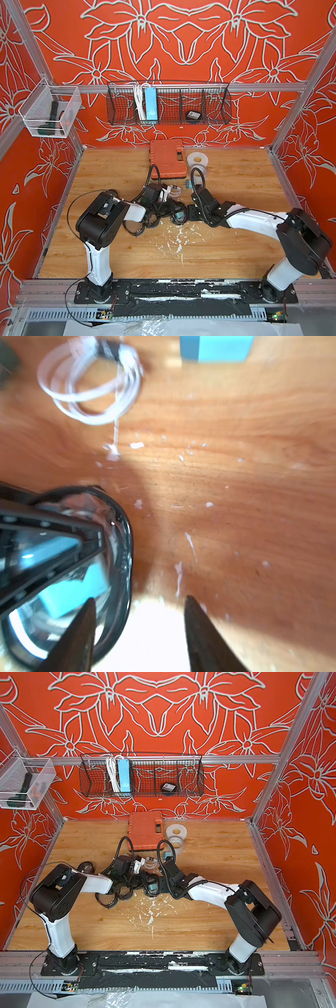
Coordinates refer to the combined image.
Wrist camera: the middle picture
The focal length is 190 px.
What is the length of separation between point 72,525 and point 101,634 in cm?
7.3

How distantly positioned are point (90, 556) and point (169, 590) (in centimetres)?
6.2

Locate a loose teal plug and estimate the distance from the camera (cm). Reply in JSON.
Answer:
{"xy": [216, 348], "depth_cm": 12.8}

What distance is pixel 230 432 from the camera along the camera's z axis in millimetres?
142

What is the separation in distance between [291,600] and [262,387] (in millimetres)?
133

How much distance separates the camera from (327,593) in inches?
5.02

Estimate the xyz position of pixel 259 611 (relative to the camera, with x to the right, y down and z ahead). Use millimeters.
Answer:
(56, 64, 131)

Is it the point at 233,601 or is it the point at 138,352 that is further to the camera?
the point at 138,352

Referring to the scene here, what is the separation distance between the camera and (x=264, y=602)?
0.131 m

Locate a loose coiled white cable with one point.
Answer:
(90, 386)

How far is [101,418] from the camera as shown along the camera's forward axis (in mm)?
152

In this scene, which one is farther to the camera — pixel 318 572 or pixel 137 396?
pixel 137 396

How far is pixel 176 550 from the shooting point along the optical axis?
0.140m

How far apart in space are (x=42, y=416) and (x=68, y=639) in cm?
18.3

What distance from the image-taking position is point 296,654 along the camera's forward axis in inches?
4.99

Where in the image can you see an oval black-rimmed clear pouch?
(125,540)

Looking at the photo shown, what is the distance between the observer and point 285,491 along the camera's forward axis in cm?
13.5

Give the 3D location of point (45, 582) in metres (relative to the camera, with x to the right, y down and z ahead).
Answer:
(-0.067, 0.040, 0.094)

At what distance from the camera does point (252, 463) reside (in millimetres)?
139
